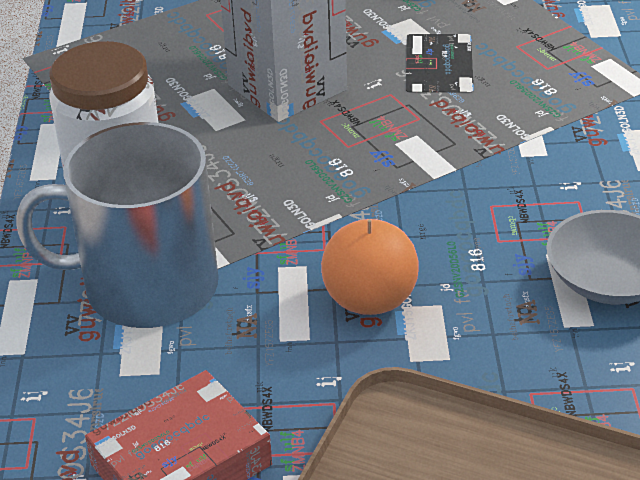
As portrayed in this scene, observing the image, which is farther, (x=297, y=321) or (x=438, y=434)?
(x=297, y=321)

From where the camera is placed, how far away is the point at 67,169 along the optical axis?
2.854 ft

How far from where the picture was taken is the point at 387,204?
0.995 metres

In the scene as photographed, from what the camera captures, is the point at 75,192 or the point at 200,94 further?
the point at 200,94

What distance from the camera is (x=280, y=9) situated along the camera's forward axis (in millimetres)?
1016

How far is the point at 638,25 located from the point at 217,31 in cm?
35.8

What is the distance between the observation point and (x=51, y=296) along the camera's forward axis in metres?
0.932

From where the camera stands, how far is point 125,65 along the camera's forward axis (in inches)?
36.30

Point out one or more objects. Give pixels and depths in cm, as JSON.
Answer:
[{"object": "card", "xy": [439, 63], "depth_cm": 113.1}, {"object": "mug", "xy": [138, 242], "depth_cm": 85.6}]

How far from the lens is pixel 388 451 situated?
814mm

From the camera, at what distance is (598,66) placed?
112.1 centimetres

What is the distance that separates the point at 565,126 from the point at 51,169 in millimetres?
393

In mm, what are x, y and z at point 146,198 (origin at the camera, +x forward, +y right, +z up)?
(945, -119, 28)

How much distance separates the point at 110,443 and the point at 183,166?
0.684 feet

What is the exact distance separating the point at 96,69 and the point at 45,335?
0.180 metres

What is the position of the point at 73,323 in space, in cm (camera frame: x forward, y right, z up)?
(91.1, -16.3, -5.5)

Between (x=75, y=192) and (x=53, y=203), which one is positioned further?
(x=53, y=203)

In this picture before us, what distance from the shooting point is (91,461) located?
0.812 m
